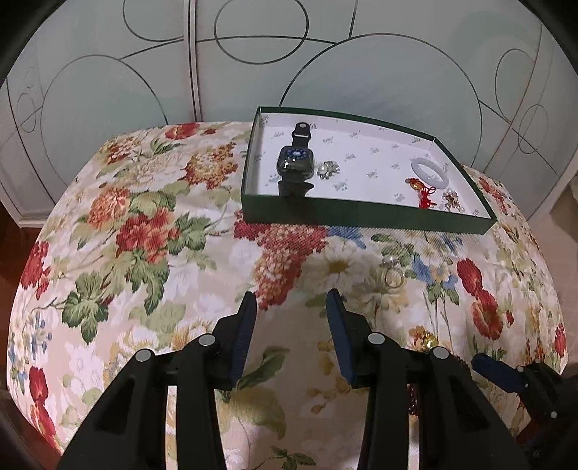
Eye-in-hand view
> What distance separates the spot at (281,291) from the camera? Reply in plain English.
The camera sees the spot at (281,291) at a depth of 6.5 in.
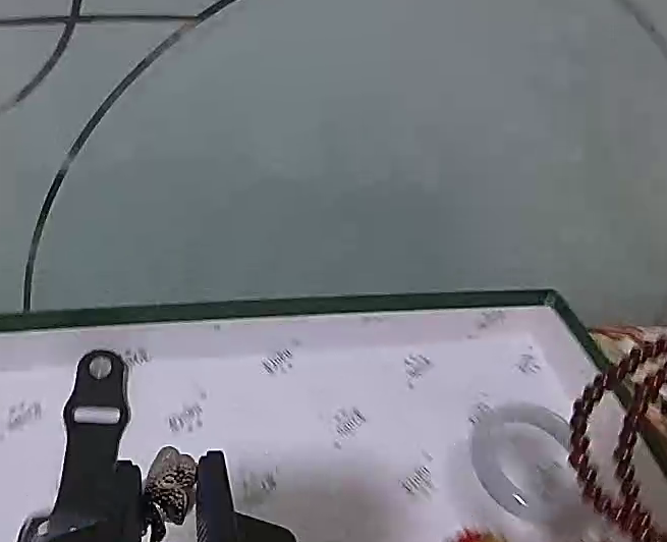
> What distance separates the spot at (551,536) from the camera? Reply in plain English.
The camera sees the spot at (551,536) at a depth of 10.3 in.
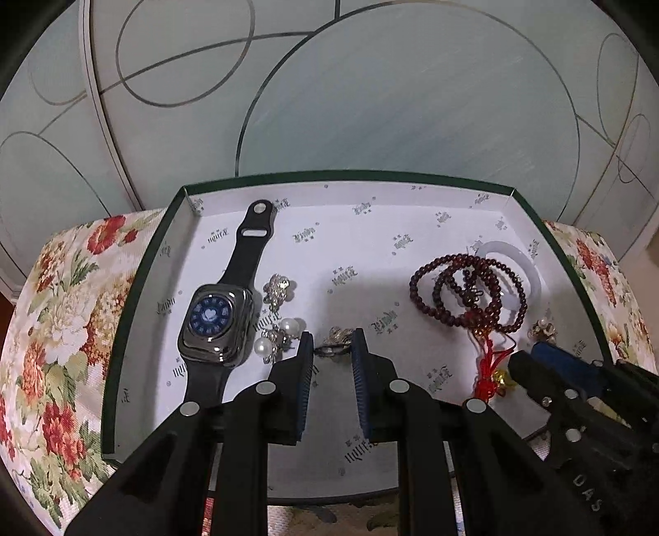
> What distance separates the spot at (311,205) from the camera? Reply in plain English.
The camera sees the spot at (311,205) at a depth of 8.4 in.
